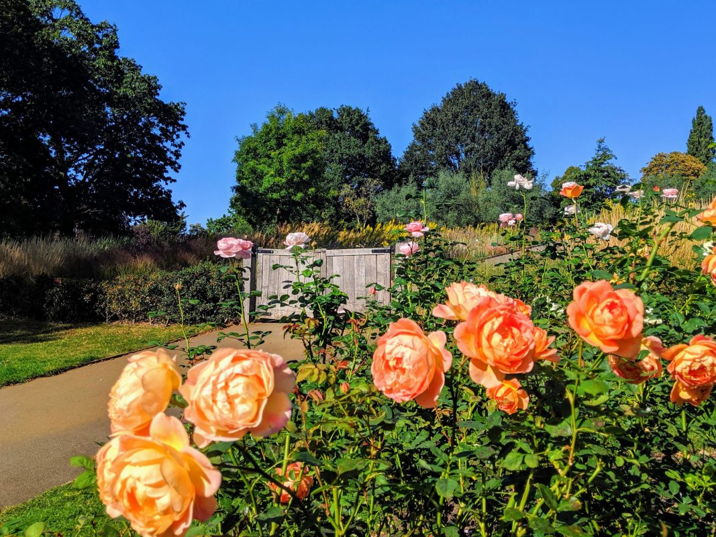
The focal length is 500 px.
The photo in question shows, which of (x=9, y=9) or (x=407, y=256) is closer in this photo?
(x=407, y=256)

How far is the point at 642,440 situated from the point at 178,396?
1.19 meters

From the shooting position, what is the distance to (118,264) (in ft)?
32.5

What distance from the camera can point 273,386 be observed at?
57cm

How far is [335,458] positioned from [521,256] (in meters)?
2.68

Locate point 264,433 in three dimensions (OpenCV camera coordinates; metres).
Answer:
(-0.10, 0.18, 0.56)

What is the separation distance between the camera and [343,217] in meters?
32.2

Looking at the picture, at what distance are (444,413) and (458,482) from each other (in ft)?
2.45

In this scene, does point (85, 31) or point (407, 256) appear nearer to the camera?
point (407, 256)

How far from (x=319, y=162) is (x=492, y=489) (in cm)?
2741

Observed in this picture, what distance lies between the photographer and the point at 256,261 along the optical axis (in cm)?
916

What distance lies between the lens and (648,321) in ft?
4.59

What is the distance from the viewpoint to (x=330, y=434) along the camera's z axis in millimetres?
1282

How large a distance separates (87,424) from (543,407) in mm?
3913

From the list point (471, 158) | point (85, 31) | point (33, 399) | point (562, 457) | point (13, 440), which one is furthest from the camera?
point (471, 158)

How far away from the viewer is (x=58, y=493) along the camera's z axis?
276cm

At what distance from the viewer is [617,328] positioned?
642 mm

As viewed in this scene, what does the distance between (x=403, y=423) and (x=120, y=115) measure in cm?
1977

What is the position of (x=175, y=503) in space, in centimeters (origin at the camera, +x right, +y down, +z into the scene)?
(-18, 23, 50)

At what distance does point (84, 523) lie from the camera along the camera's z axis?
1.10 m

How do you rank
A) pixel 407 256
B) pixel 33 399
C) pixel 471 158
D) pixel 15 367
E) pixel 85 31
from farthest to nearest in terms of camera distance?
pixel 471 158 → pixel 85 31 → pixel 15 367 → pixel 33 399 → pixel 407 256

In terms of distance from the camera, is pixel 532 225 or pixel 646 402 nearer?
pixel 646 402

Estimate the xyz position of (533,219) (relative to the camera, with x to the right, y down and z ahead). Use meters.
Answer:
(1.29, -0.36, 3.63)
